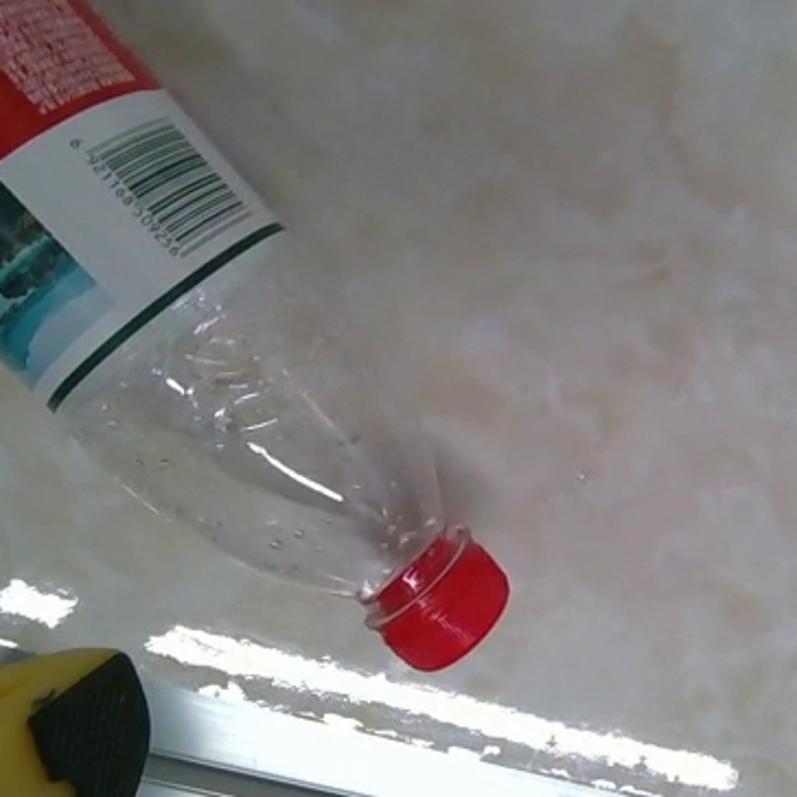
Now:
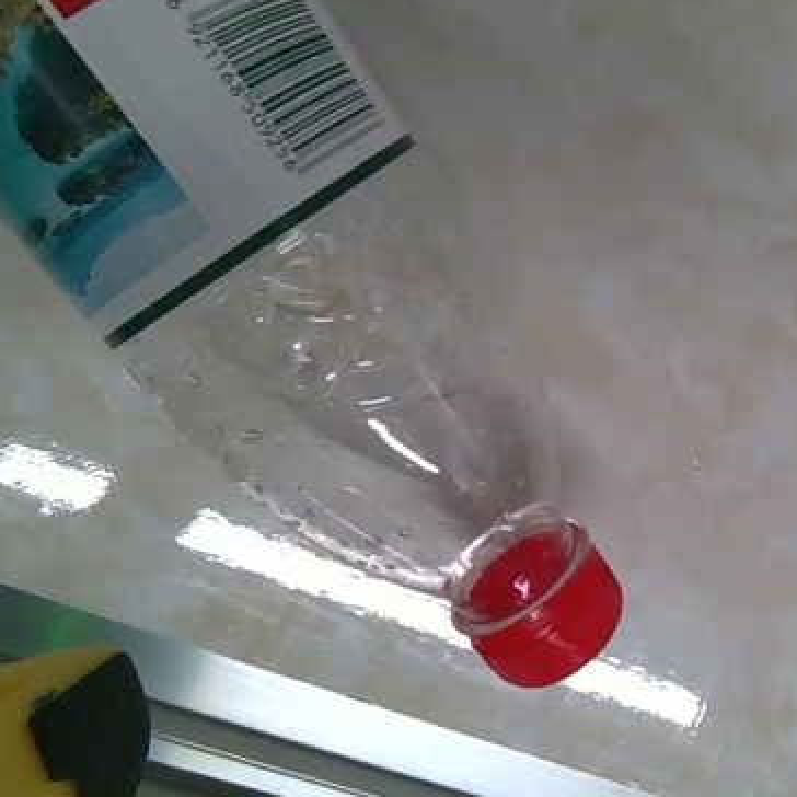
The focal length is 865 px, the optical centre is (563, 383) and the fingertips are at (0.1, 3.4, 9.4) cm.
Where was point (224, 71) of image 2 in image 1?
[117, 187]
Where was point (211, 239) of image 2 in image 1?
[117, 312]
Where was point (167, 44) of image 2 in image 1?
[72, 173]
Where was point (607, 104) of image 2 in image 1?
[459, 184]
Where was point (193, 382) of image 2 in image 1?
[115, 425]
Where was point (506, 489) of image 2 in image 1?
[400, 507]
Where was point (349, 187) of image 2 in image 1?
[223, 263]
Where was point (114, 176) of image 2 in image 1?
[40, 272]
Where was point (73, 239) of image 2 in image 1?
[14, 324]
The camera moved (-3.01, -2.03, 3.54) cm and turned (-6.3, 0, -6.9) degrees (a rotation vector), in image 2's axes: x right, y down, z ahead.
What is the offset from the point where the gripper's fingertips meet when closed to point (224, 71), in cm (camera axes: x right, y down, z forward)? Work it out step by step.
Same point in image 1: (117, 187)
Lens distortion: small
Without the rotation = (117, 187) rotated by (6.3, 0, 6.9) degrees = (135, 29)
Parallax in x = 135 - 224 = -89 px
Pixels from centre = 135 - 563 = -428 px
Depth = (focal length * move right - pixels from centre * move ahead) / parallax = (865 * (-3.01) - (-428) * 3.54) / (-89) = (-2603.65 - (-1515.12)) / (-89) = -1088.53 / (-89) = 12.2 cm
Right of the camera = (x - centre x) * depth / focal length = (224 - 563) * 12.2 / 865 = -4.8 cm
Down from the camera = (y - centre y) * depth / focal length = (71 - 383) * 12.2 / 865 = -4.4 cm
From the fingertips = (right, down, depth) - fingertips = (-4.8, -4.4, 12.2) - (0.1, 3.4, 9.4) = (-4.9, -7.8, 2.8) cm
Between the fingers? no
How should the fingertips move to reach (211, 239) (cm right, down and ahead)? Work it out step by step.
Same point in image 1: (117, 312)
Lens distortion: small
Without the rotation = (117, 312) rotated by (6.3, 0, 6.9) degrees = (126, 161)
Parallax in x = 126 - 211 = -85 px
Pixels from centre = 126 - 563 = -437 px
Depth = (focal length * move right - pixels from centre * move ahead) / parallax = (865 * (-3.01) - (-437) * 3.54) / (-85) = (-2603.65 - (-1546.98)) / (-85) = -1056.67 / (-85) = 12.4 cm
Right of the camera = (x - centre x) * depth / focal length = (211 - 563) * 12.4 / 865 = -5.0 cm
Down from the camera = (y - centre y) * depth / focal length = (239 - 383) * 12.4 / 865 = -2.1 cm
From the fingertips = (right, down, depth) - fingertips = (-5.0, -2.1, 12.4) - (0.1, 3.4, 9.4) = (-5.1, -5.5, 3.0) cm
Between the fingers? no
